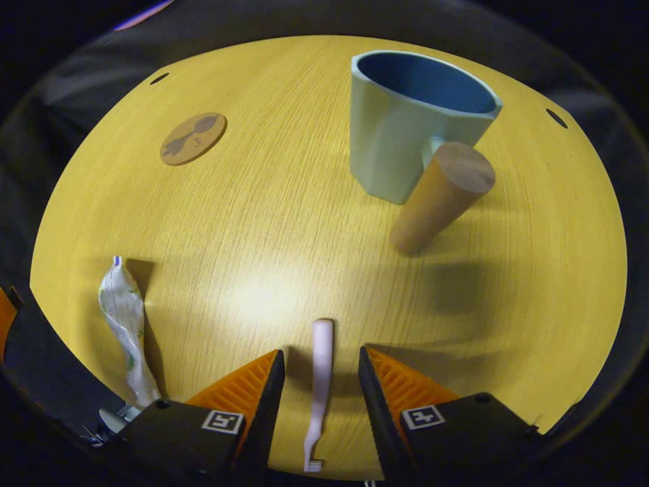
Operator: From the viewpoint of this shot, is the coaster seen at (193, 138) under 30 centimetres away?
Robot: yes
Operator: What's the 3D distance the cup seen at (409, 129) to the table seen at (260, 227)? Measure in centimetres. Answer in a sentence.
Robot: The distance separating the cup seen at (409, 129) and the table seen at (260, 227) is roughly 12.9 centimetres.
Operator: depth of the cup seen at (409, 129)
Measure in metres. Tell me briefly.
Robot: The depth of the cup seen at (409, 129) is 0.089 metres.
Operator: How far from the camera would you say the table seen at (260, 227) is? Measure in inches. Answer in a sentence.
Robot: Relative to the camera, the table seen at (260, 227) sits at a depth of 6.8 inches.
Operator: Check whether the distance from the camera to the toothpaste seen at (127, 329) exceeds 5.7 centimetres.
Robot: yes
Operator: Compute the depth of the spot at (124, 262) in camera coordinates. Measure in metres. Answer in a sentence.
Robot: The distance from the camera to the spot at (124, 262) is 0.173 metres.
